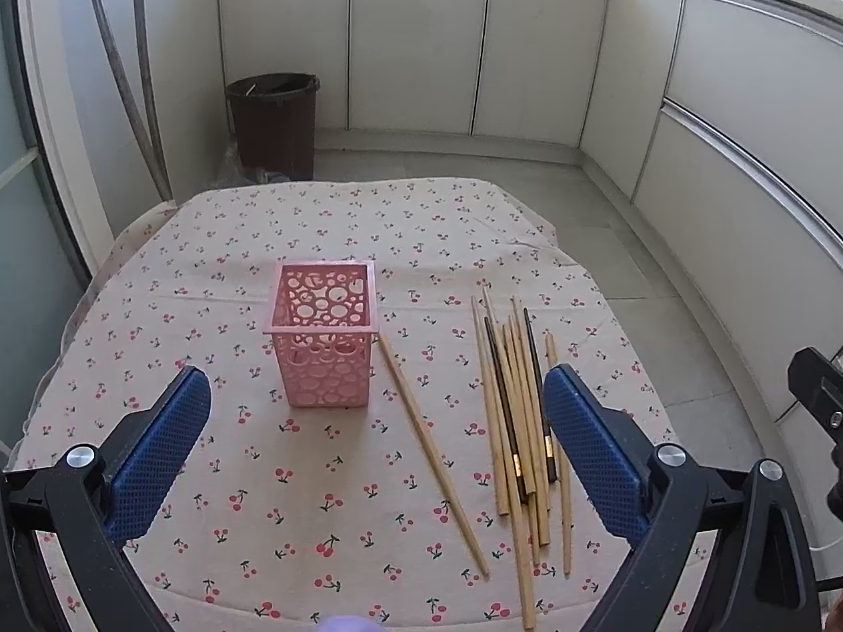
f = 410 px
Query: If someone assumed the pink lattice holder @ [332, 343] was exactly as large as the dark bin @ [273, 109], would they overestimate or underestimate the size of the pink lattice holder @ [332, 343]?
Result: overestimate
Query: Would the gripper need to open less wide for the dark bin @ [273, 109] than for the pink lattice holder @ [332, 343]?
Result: no
